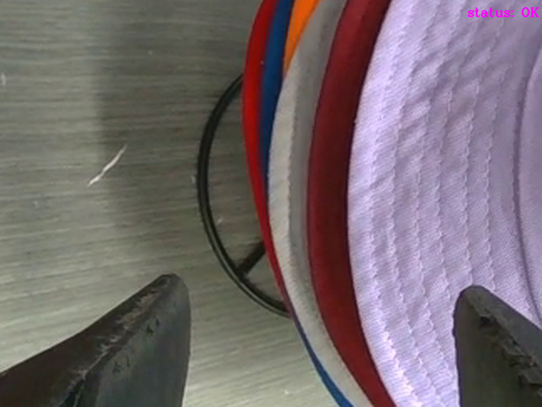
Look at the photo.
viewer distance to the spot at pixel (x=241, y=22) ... 372 mm
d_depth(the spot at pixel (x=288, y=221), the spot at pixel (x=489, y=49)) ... 30 mm
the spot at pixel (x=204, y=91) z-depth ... 358 mm
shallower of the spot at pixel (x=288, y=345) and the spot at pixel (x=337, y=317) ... the spot at pixel (x=337, y=317)
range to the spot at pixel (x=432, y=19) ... 207 mm
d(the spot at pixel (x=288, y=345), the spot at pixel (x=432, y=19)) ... 215 mm
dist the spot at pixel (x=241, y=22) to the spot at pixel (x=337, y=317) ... 199 mm
